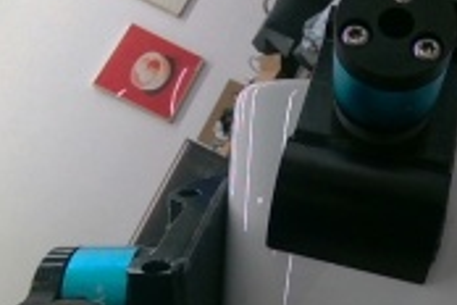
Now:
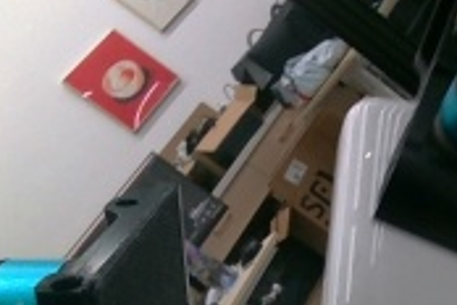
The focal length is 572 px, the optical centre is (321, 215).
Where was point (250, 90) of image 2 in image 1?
[275, 59]
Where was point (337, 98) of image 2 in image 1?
hidden
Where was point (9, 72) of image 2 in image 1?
[42, 85]
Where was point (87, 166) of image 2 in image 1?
[132, 163]
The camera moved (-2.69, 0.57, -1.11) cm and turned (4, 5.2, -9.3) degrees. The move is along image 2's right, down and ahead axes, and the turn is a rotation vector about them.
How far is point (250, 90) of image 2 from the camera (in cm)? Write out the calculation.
Same point in image 1: (275, 59)
Lens distortion: small
Without the rotation = (275, 59) rotated by (-4, -5.2, 9.3) degrees = (246, 90)
Parallax in x = 246 - 250 = -4 px, too small to triangulate
Estimated depth: about 319.1 cm
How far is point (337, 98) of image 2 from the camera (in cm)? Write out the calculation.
Same point in image 1: hidden, so can't triangulate
Estimated depth: about 282.4 cm
